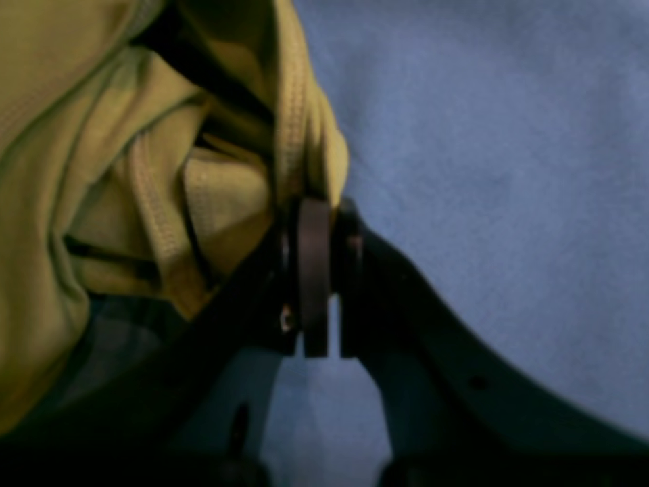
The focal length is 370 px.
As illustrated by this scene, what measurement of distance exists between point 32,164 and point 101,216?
0.084 ft

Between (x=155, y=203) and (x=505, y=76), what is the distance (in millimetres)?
168

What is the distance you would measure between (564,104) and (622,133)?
32mm

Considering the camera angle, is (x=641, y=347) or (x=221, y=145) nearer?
(x=221, y=145)

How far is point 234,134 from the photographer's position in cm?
12.9

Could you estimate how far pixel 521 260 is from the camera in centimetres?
16.8

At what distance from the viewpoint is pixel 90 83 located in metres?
0.12

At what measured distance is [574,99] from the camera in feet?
0.58

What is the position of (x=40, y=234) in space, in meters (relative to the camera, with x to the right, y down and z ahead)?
(-0.092, -0.003, 0.119)

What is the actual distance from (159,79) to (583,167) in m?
0.19

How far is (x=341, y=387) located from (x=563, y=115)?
6.50 inches

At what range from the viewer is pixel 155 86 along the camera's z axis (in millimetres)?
122

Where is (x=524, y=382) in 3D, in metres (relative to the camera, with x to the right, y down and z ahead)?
(0.030, 0.021, 0.055)

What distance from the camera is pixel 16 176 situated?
0.12 m

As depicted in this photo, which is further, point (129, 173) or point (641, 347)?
point (641, 347)

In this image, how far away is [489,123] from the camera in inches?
6.92

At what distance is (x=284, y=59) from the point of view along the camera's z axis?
10.5 cm

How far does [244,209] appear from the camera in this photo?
0.12 meters

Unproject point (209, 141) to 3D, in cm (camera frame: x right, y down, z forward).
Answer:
(-4.0, -3.6, 12.9)

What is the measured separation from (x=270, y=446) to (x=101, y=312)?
8.7cm

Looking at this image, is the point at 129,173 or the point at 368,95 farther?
the point at 368,95
